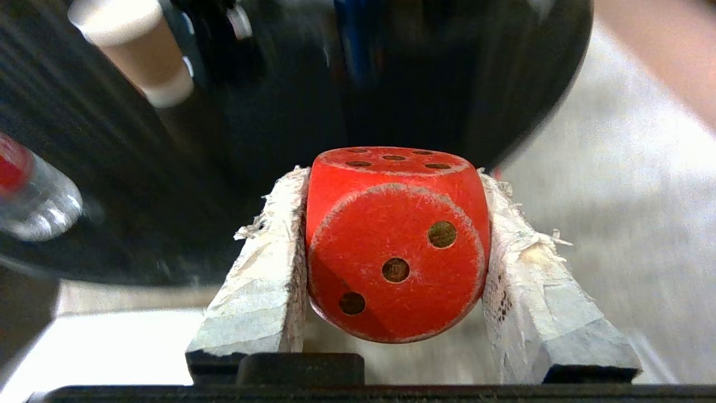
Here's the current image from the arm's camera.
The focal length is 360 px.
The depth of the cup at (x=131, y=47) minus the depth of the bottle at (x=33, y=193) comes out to 4.9 cm.
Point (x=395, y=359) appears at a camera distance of 65.5 cm.
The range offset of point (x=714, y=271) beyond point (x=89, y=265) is 35.4 cm.
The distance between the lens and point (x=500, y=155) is 34.7 cm.
